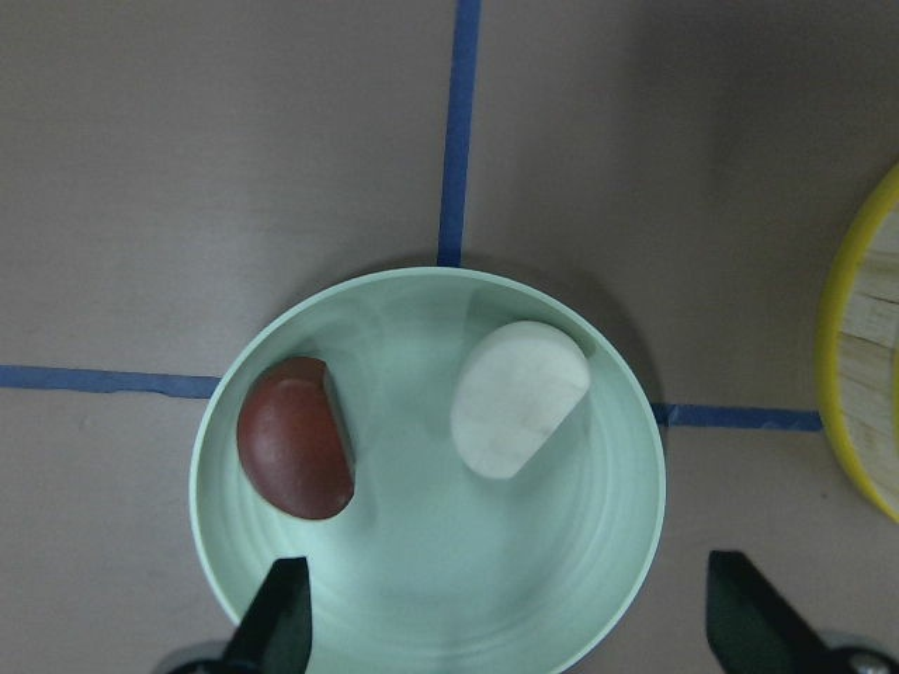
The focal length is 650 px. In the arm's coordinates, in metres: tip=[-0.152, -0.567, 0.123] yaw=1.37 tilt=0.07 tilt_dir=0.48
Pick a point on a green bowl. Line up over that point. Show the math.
Green bowl: pixel (447, 569)
Where the gripper would land: (475, 443)
Gap right in the picture: about -0.012 m
Gap up in the picture: about -0.073 m
Picture right, in the arm's axes = (cos(yaw), sin(yaw)) = (cos(1.37), sin(1.37)) = (0.199, 0.980)
Picture up, in the arm's axes = (-sin(yaw), cos(yaw)) = (-0.980, 0.199)
Move = gap right * picture right + gap up * picture up = -0.012 * (0.199, 0.980) + (-0.073) * (-0.980, 0.199) = (0.069, -0.026) m
Goal = tip + move = (-0.152, -0.567) + (0.069, -0.026) = (-0.083, -0.593) m
Distance to move = sqrt(0.069^2 + (-0.026)^2) = 0.074 m
Lined up already (within 0.02 m)? 0.074 >= 0.02, so no
